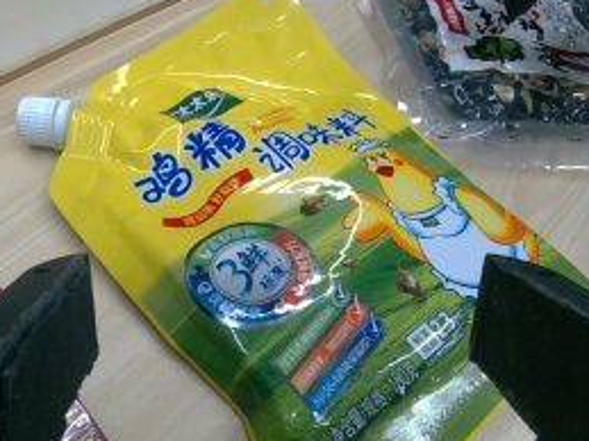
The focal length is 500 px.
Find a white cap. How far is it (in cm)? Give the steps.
Position in the image: (42, 110)
Edges: (16, 115), (67, 125)
Size in the image = √((67 - 16)² + (125 - 115)²) = 52 px
True size ≈ 2.1 cm
Distance = focal length · true size / size in the image = 500 · 2.1 / 52 = 20.2 cm
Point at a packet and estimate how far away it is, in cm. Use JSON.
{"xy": [289, 230], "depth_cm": 16.9}
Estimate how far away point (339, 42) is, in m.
0.29
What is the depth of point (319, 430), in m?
0.13
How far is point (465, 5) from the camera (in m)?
0.29
